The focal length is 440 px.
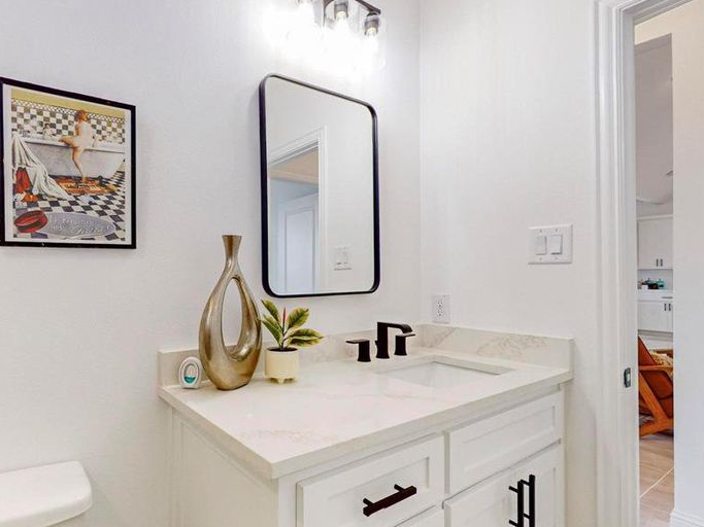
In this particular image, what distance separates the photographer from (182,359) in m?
1.15

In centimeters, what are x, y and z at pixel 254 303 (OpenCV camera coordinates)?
(-27, 11, 118)

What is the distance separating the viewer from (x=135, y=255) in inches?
43.2

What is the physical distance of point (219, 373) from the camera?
3.53 feet

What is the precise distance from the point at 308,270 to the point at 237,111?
20.7 inches

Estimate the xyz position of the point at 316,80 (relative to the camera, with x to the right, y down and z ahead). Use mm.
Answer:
(-123, -616, 1506)

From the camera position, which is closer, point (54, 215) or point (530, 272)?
point (54, 215)

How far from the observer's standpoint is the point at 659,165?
5108 millimetres

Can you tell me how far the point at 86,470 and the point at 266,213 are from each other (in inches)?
32.0

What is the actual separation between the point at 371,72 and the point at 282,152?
54 cm

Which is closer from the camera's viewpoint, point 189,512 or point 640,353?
point 189,512

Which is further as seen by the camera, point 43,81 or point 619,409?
point 619,409

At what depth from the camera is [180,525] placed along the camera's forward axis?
109 cm

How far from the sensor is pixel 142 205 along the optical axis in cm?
112

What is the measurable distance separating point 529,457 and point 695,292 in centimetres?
135

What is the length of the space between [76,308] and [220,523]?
589 millimetres

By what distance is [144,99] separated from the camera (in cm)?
113

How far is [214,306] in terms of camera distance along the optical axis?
1081mm

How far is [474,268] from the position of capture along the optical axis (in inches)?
64.8

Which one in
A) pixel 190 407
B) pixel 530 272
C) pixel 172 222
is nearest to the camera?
pixel 190 407

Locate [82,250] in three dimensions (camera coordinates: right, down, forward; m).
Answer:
(-0.65, -0.03, 1.02)

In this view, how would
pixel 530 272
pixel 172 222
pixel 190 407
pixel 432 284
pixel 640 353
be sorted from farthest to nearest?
pixel 640 353 → pixel 432 284 → pixel 530 272 → pixel 172 222 → pixel 190 407

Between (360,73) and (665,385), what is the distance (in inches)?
126
